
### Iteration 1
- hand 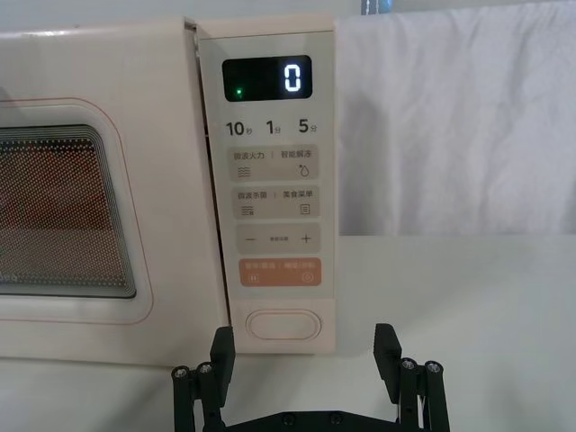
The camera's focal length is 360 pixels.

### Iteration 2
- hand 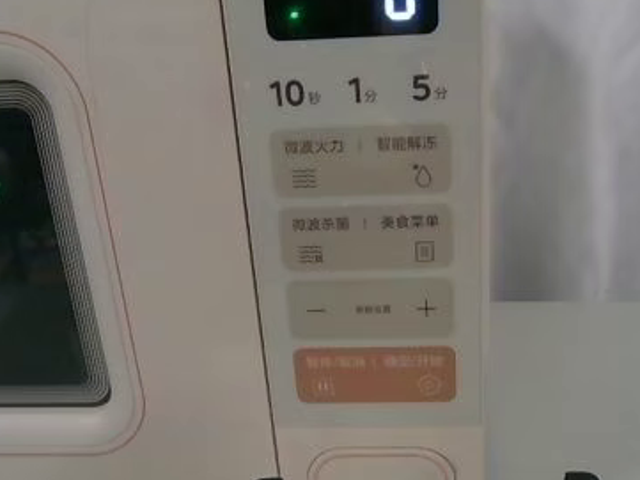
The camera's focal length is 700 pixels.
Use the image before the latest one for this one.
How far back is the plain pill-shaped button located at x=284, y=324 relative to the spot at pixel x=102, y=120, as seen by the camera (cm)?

4.8

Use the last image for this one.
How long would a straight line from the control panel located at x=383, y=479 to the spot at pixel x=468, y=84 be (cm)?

15.3

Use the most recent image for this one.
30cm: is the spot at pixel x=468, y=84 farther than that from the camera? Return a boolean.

false

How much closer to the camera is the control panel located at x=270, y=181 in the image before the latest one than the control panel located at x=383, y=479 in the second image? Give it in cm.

3.8

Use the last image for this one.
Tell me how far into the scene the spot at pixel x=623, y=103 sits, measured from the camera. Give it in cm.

53.4

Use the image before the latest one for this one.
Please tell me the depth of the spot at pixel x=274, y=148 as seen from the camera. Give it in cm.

22.3

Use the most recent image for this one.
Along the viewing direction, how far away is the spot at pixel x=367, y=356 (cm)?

25.1

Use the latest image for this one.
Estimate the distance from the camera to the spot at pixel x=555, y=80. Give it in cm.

54.1

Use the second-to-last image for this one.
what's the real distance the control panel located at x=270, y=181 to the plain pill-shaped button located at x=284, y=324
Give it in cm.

11.4

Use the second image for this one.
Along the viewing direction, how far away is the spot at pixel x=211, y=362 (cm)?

26.2

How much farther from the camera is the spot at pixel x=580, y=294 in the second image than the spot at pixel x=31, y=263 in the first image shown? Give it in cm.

31.5

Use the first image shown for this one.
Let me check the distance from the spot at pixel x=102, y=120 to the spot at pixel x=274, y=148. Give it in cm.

11.2

